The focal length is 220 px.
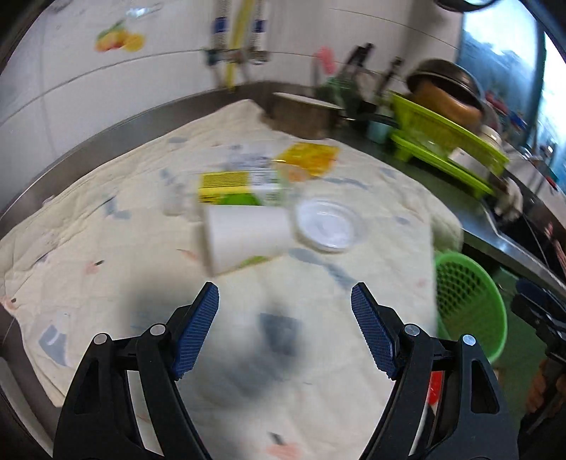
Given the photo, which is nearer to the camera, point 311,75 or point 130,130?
point 130,130

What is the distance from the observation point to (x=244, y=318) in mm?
192

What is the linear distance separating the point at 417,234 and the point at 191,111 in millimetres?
495

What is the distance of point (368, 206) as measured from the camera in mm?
339

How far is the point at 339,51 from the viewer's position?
2.016 feet

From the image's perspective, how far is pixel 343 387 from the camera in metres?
0.150

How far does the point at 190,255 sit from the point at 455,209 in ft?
1.838

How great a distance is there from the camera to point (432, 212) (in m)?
0.372

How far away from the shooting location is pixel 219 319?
0.612ft

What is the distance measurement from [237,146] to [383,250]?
10.78 inches

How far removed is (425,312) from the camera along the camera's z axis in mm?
209

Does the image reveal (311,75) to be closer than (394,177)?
No

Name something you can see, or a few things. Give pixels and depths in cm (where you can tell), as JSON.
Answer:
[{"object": "yellow-green carton", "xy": [236, 188], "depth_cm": 24.6}, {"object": "clear plastic lid", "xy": [327, 227]}, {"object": "white paper cup", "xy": [243, 237], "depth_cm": 19.3}, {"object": "yellow wrapper", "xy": [307, 159], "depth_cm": 34.8}, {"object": "quilted cloth", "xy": [106, 227], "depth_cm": 23.8}]

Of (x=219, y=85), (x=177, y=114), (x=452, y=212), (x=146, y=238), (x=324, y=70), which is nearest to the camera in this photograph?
(x=146, y=238)

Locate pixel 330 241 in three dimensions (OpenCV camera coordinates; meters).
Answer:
(0.057, 0.016, 0.273)

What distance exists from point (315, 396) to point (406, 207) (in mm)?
338

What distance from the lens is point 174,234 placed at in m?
0.252

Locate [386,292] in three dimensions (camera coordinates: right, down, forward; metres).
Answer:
(0.118, 0.073, 0.227)
